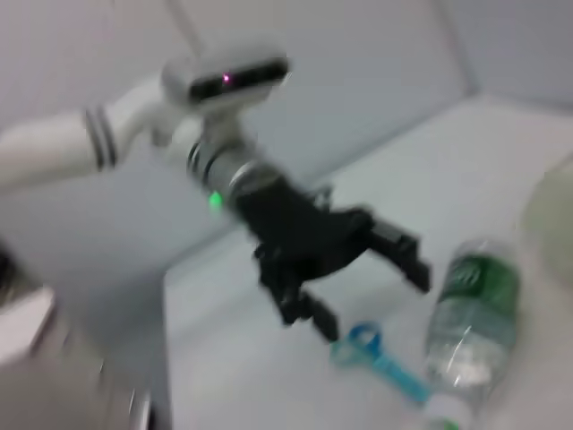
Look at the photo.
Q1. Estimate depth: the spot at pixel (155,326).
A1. 90.2 centimetres

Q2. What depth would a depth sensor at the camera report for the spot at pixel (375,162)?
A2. 87.5 centimetres

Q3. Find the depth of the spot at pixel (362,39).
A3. 84.6 centimetres

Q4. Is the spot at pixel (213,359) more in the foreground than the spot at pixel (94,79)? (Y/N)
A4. Y

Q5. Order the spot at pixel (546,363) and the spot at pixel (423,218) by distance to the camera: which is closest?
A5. The spot at pixel (546,363)

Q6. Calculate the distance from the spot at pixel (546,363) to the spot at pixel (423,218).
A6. 27.8 centimetres

